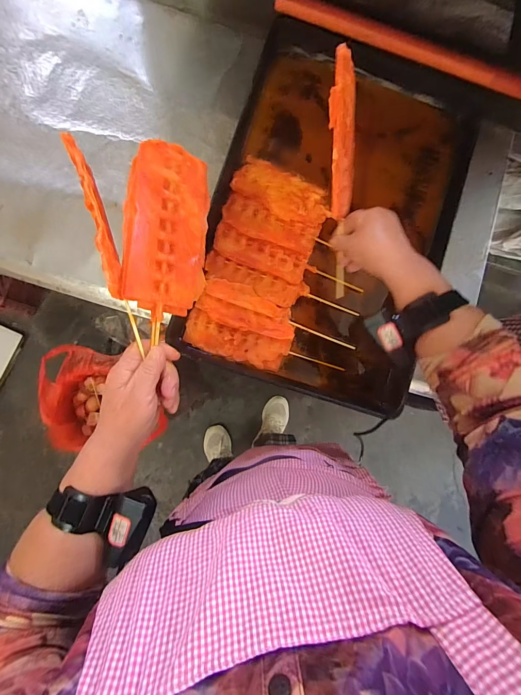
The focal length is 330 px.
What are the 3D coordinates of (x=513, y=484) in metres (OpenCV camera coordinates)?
(0.195, 0.106, 0.253)

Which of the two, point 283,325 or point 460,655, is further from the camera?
point 283,325

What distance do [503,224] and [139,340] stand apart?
1.337 metres

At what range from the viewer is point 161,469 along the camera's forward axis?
1.252 meters

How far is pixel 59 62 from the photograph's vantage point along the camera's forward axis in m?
0.573

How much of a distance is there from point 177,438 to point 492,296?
153.6 cm

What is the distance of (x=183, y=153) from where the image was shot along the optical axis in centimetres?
36.3

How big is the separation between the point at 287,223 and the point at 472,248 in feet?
1.157

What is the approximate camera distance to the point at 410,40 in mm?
504

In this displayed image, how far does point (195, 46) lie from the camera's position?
1.936ft

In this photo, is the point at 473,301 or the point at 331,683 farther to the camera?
the point at 473,301

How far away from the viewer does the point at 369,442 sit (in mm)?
1339

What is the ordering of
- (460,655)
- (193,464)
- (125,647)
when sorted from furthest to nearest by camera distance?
(193,464) → (125,647) → (460,655)

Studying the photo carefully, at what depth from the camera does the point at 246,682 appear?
0.600 ft

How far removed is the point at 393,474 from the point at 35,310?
1.536 meters

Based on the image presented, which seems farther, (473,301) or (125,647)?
(473,301)

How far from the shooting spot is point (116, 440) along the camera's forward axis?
1.055 ft

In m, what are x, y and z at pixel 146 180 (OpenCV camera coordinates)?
(-0.117, -0.172, 0.338)

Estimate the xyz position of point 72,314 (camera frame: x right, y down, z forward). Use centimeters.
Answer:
(-73.1, -13.0, 127.9)

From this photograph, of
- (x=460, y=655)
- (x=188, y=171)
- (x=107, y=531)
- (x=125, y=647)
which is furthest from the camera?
(x=188, y=171)

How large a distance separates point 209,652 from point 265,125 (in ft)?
2.344

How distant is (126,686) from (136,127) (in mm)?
709

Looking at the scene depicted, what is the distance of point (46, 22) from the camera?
0.575 metres
